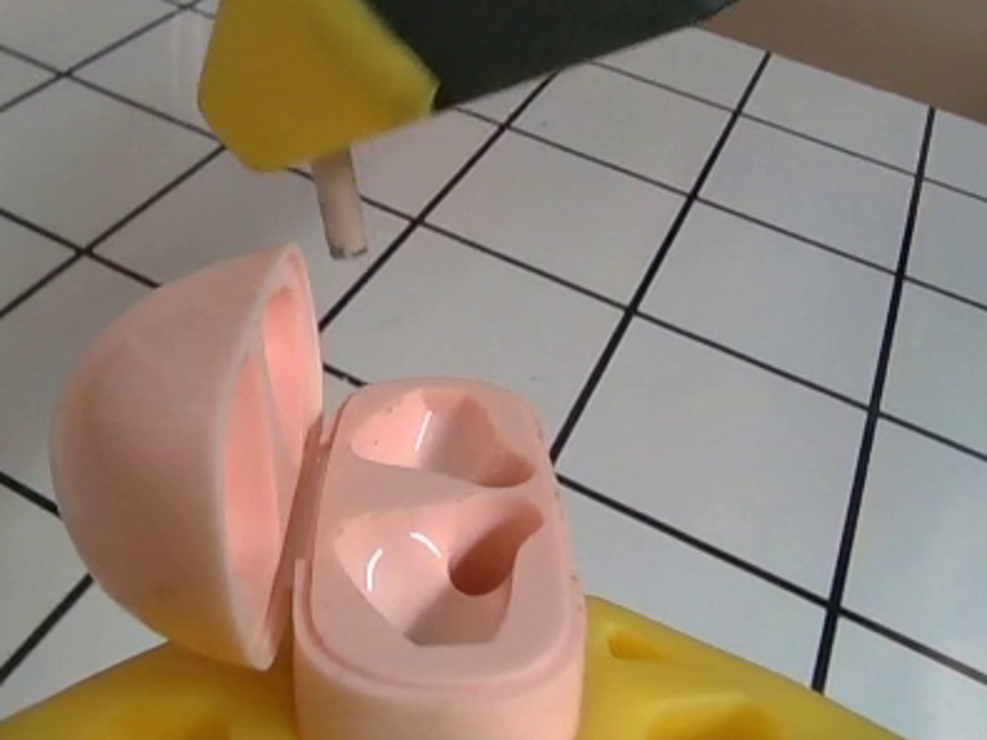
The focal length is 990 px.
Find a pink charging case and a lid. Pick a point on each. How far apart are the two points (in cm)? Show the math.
Pink charging case: pixel (398, 536), depth ≈ 7.6 cm
Lid: pixel (193, 406), depth ≈ 6.3 cm
Offset across the image ≈ 1.7 cm
Depth offset = 7.6 - 6.3 = 1.3 cm
Straight-line distance = √(offset across the image² + depth offset²) = √(1.7² + 1.3²) = 2.1 cm
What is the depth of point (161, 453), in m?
0.06
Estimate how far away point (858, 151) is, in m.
0.53
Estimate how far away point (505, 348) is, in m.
0.38
